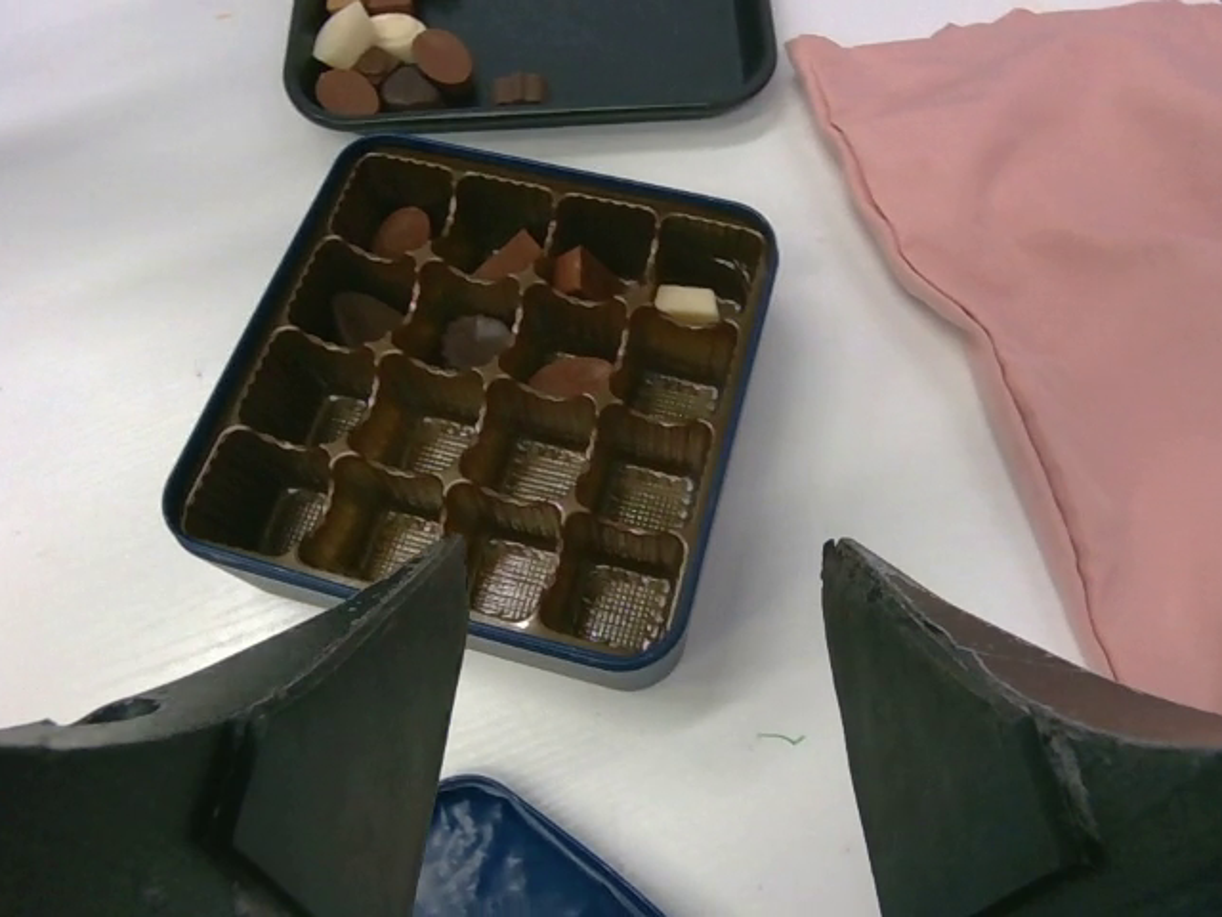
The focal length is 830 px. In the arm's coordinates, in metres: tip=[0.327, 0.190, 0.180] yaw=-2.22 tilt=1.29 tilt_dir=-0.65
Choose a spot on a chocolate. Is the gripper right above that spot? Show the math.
Chocolate: pixel (472, 335)
Spot straight below the gripper: (640, 664)
Offset right in the picture ~ -0.070 m
Offset up in the picture ~ 0.138 m
Picture right, in the arm's axes = (cos(yaw), sin(yaw)) = (cos(-2.22), sin(-2.22)) = (-0.605, -0.797)
Picture up, in the arm's axes = (-sin(yaw), cos(yaw)) = (0.797, -0.605)
Move = offset right * picture right + offset up * picture up = -0.070 * (-0.605, -0.797) + 0.138 * (0.797, -0.605) = (0.152, -0.028) m
Goal = tip + move = (0.327, 0.190) + (0.152, -0.028) = (0.479, 0.162) m
Length of the move = sqrt(0.152**2 + (-0.028)**2) = 0.155 m
Lined up (within 0.02 m)? 0.155 >= 0.02, so no
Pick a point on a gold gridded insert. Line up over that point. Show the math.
Gold gridded insert: pixel (388, 449)
Spot straight below the gripper: (640, 664)
Offset right in the picture ~ -0.099 m
Offset up in the picture ~ 0.088 m
Picture right, in the arm's axes = (cos(yaw), sin(yaw)) = (cos(-2.22), sin(-2.22)) = (-0.605, -0.797)
Picture up, in the arm's axes = (-sin(yaw), cos(yaw)) = (0.797, -0.605)
Move = offset right * picture right + offset up * picture up = -0.099 * (-0.605, -0.797) + 0.088 * (0.797, -0.605) = (0.130, 0.026) m
Goal = tip + move = (0.327, 0.190) + (0.130, 0.026) = (0.457, 0.216) m
Length of the move = sqrt(0.130**2 + 0.026**2) = 0.133 m
Lined up before moving (within 0.02 m)? 0.133 >= 0.02, so no
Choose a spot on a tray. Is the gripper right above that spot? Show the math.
Tray: pixel (634, 58)
Spot straight below the gripper: (640, 664)
Offset right in the picture ~ -0.005 m
Offset up in the picture ~ 0.318 m
Picture right, in the arm's axes = (cos(yaw), sin(yaw)) = (cos(-2.22), sin(-2.22)) = (-0.605, -0.797)
Picture up, in the arm's axes = (-sin(yaw), cos(yaw)) = (0.797, -0.605)
Move = offset right * picture right + offset up * picture up = -0.005 * (-0.605, -0.797) + 0.318 * (0.797, -0.605) = (0.256, -0.188) m
Goal = tip + move = (0.327, 0.190) + (0.256, -0.188) = (0.583, 0.002) m
Length of the move = sqrt(0.256**2 + (-0.188)**2) = 0.318 m
Lined up (within 0.02 m)? 0.318 >= 0.02, so no
